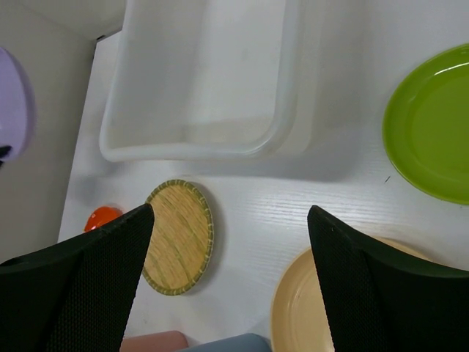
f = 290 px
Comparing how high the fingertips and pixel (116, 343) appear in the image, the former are higher.
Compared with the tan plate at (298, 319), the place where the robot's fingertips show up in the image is higher.
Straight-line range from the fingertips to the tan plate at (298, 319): 24.2 cm.
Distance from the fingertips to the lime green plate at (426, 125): 24.0 cm.
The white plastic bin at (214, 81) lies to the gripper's left.
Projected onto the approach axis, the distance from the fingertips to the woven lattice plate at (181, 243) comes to 12.6 cm.
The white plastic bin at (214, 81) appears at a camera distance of 47.8 cm.
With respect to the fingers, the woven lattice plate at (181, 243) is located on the left.
